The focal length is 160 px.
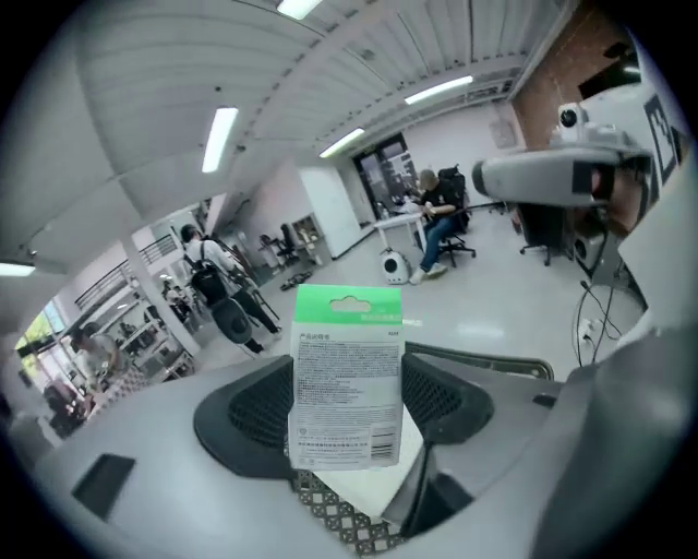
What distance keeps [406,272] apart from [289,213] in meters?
3.684

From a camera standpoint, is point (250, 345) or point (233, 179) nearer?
point (250, 345)

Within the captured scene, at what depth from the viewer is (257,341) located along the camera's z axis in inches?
84.65

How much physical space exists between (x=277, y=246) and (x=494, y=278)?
530.7 centimetres

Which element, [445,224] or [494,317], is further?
[445,224]

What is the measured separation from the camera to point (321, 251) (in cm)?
416.6

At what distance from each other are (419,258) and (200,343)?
466.9 centimetres

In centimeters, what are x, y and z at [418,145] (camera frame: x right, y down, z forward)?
(200.3, -374.4, 377.9)

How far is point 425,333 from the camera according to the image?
132.1 cm

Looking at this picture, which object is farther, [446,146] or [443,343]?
[446,146]

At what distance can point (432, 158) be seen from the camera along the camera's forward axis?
3.772m

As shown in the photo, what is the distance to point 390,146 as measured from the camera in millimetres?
4211

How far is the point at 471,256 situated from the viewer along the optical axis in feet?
6.396

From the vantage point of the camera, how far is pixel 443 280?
71.35 inches

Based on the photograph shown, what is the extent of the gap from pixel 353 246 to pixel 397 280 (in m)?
2.941

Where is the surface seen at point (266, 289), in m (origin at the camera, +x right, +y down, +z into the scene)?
(-1.989, 0.335, 3.758)

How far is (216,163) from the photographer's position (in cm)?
164.3
